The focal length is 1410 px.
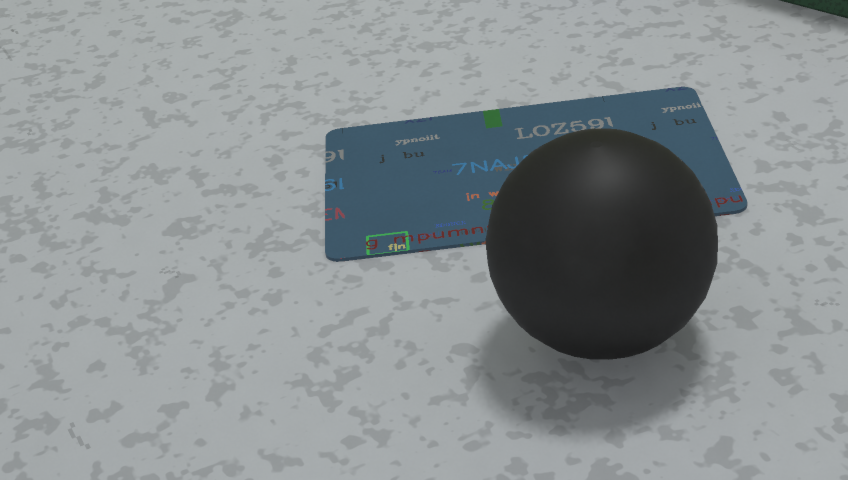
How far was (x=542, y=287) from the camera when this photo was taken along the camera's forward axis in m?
0.230

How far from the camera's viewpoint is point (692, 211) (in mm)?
230

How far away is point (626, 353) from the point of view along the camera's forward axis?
23.8 cm

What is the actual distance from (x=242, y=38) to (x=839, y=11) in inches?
6.06

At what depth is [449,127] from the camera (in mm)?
323

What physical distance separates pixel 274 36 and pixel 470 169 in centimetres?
9.4

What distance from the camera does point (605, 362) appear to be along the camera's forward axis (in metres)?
0.249

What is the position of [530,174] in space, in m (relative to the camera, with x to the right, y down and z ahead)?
(0.018, -0.011, 0.235)

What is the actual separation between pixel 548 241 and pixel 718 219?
0.067 metres

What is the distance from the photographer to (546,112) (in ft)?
1.064

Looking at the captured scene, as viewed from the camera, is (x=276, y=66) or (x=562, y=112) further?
(x=276, y=66)

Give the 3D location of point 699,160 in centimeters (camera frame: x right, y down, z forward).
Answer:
(5.8, -1.7, 30.0)

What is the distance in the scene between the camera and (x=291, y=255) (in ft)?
0.945

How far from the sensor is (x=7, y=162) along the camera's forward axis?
1.096 feet

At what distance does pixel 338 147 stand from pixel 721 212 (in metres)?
0.089

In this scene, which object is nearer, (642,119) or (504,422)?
(504,422)

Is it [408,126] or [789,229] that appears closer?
[789,229]
